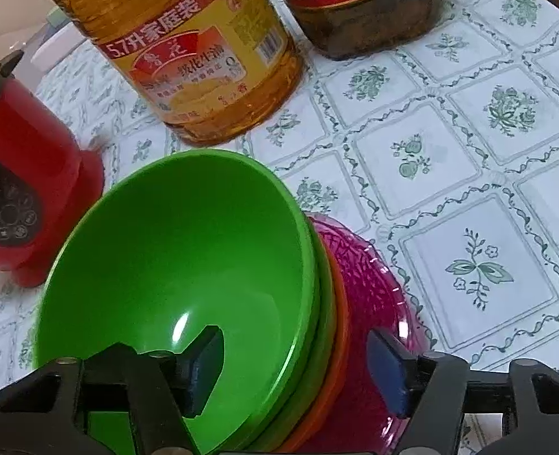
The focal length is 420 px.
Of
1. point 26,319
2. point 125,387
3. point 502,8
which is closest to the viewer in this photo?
point 125,387

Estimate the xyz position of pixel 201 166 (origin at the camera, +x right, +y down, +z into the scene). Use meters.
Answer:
(-0.036, -0.028, 0.190)

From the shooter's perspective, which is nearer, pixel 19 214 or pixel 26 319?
pixel 19 214

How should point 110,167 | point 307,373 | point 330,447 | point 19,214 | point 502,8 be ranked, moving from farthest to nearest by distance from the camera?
point 110,167 → point 19,214 → point 502,8 → point 330,447 → point 307,373

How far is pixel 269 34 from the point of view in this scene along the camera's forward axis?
37.5 cm

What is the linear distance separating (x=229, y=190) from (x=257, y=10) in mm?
253

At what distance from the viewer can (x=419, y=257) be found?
0.26 m

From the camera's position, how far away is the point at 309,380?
0.464 feet

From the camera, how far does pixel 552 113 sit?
0.26 meters

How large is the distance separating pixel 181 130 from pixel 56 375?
382 mm

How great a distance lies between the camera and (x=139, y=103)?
0.54m

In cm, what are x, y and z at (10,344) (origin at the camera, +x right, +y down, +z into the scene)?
(-33.1, 14.1, 42.6)

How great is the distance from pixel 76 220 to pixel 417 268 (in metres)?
0.38

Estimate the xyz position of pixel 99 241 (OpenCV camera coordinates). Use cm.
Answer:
(-9.7, 0.8, 21.4)

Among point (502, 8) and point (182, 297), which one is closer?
point (182, 297)

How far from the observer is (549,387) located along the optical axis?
0.07 metres

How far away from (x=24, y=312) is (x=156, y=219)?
362 millimetres

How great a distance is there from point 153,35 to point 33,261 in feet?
0.96

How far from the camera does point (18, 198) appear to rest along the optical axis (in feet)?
1.25

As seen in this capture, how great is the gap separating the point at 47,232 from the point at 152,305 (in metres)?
0.29

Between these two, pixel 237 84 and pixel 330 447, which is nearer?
pixel 330 447

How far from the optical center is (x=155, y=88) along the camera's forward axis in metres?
0.37

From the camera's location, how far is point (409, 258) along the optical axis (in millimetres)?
259
